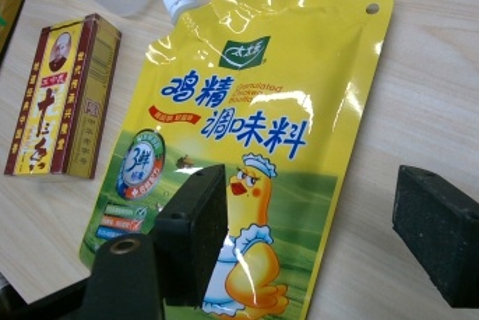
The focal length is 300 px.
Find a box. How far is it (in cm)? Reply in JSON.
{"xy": [57, 134], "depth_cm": 20.1}
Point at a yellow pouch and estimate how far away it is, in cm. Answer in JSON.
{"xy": [253, 90], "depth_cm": 16.4}
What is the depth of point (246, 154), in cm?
15.4
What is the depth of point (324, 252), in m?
0.148
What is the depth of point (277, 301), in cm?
13.9
